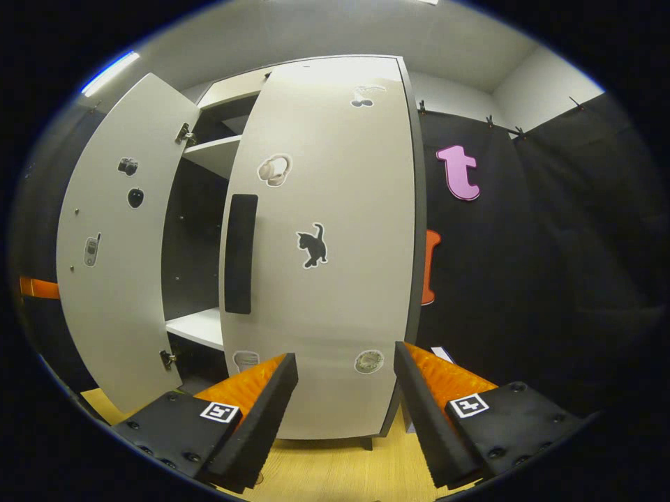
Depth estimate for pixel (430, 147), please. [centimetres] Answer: Roughly 81.6 centimetres.
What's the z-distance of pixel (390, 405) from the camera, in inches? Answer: Its depth is about 12.0 inches.
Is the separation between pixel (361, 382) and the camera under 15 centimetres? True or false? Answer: false
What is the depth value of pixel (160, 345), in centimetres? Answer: Roughly 34.4 centimetres.
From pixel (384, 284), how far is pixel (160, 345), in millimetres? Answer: That's roughly 502 millimetres.
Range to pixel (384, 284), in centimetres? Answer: Around 31.0 centimetres.
